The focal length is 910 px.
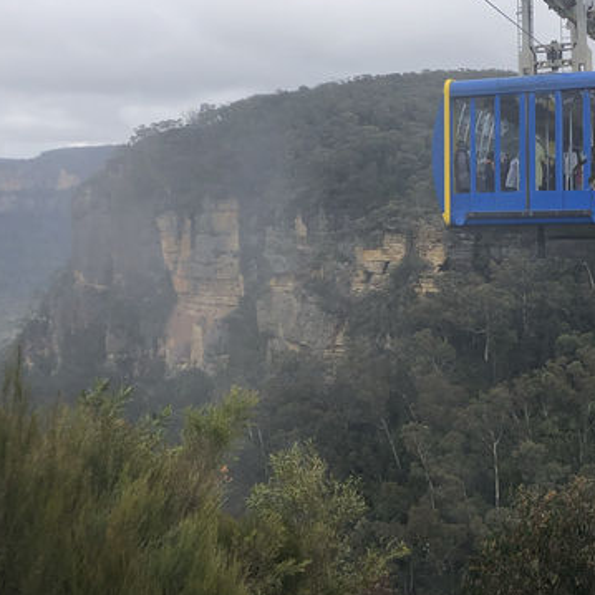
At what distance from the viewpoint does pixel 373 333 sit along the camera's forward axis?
46.9m

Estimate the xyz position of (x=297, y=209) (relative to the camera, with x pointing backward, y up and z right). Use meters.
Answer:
(-58.63, 5.72, 0.02)

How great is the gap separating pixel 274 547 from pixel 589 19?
1114cm

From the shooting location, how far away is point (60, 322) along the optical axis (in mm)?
72261

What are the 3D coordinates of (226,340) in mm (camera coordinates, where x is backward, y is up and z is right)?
(-60799, -2786, -4666)

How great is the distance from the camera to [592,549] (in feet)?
37.8

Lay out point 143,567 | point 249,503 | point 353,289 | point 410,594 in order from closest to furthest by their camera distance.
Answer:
point 143,567 → point 249,503 → point 410,594 → point 353,289

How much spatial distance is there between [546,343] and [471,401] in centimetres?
540

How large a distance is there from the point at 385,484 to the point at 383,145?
2917 cm

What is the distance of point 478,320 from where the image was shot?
40.8m

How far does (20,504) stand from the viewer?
11.4 feet

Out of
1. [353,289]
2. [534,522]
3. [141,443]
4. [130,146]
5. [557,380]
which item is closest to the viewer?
[141,443]

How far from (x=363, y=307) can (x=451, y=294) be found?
7937 millimetres

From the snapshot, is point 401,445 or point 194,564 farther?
point 401,445

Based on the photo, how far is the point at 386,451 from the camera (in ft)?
122

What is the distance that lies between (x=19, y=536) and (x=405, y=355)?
38.7 m

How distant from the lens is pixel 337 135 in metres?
63.0

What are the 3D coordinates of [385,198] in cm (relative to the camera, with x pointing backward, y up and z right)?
(-5459, 605, 535)

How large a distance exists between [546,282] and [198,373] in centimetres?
2709

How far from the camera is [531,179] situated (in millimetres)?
9393

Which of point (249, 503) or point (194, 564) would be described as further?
point (249, 503)

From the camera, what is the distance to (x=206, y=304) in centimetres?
6436
